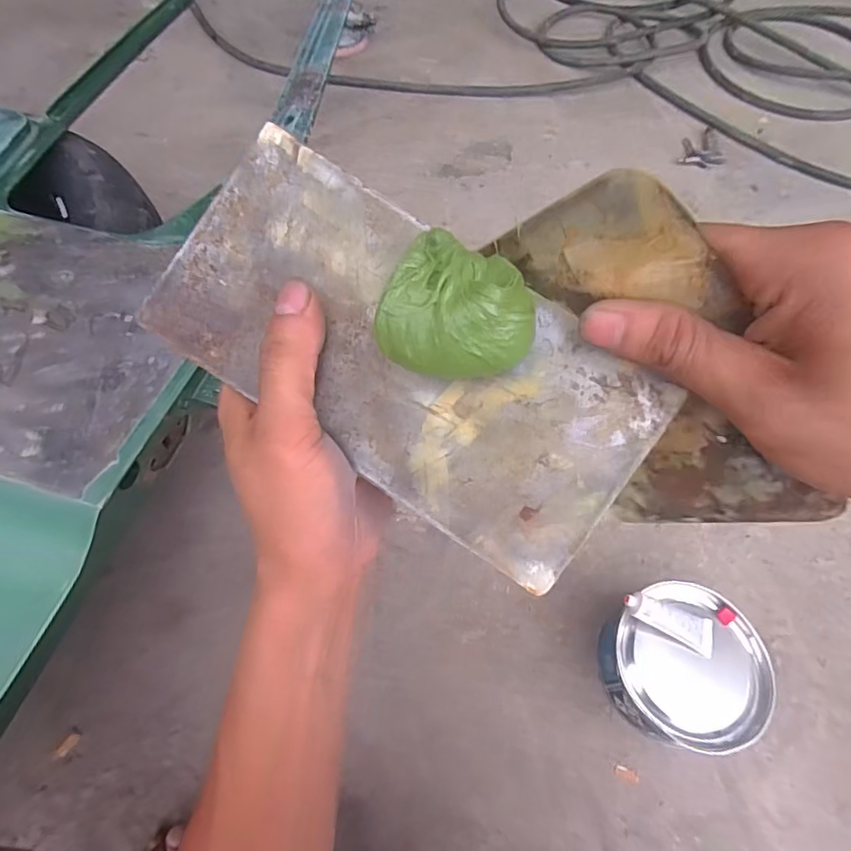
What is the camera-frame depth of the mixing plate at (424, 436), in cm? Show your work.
Edge pixels: (203, 215), (618, 498)
Actual size parallel to the image plane ≈ 20.1 cm
Size in pixels = sqrt((618 - 203)^2 + (498 - 215)^2) = 502 px
Focal length ≈ 520 px
Depth = focal length * actual size / size in pixels = 520 * 20.1 / 502 = 20.8 cm
